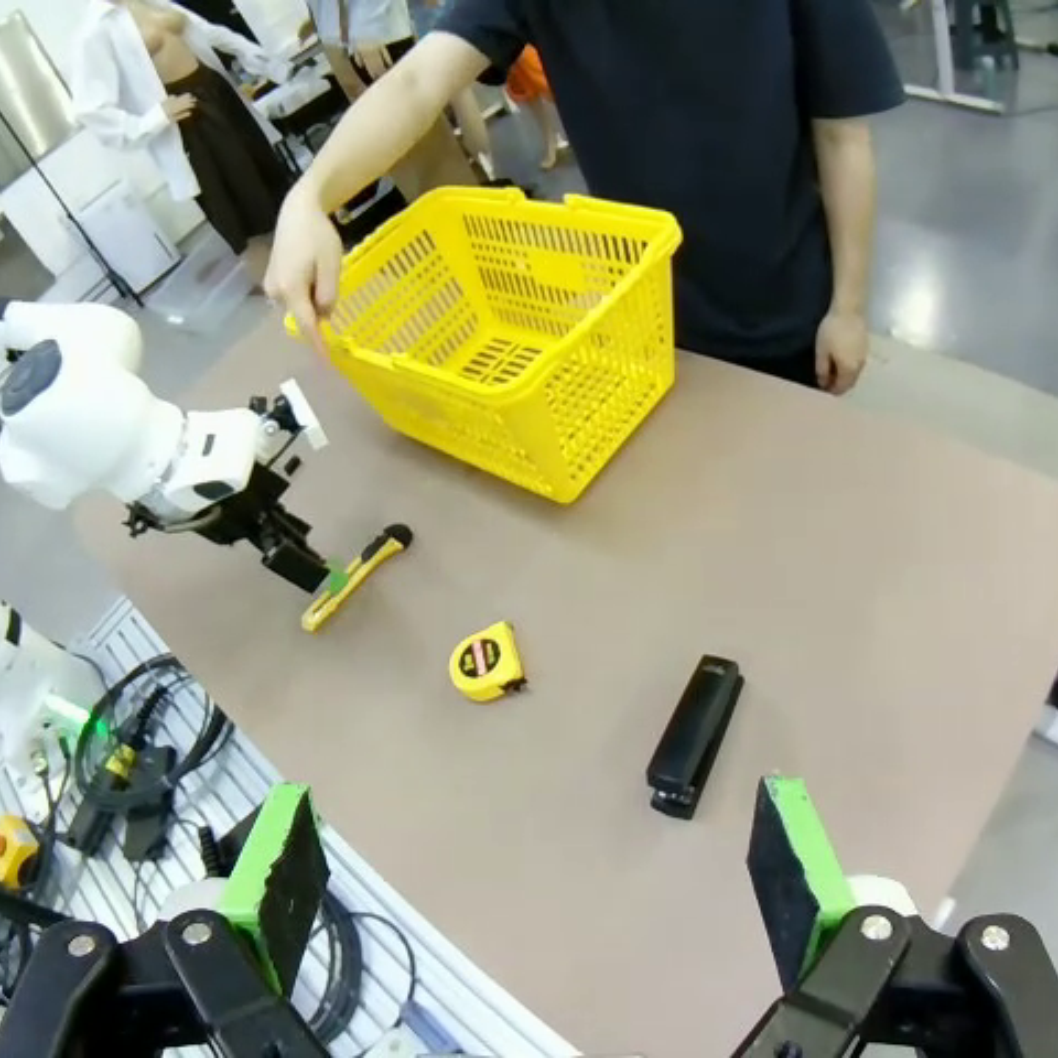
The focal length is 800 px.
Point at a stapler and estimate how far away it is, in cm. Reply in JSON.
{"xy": [695, 735], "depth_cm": 54.8}
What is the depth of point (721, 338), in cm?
96.7
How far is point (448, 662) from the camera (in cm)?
70.3
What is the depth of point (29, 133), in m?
3.099
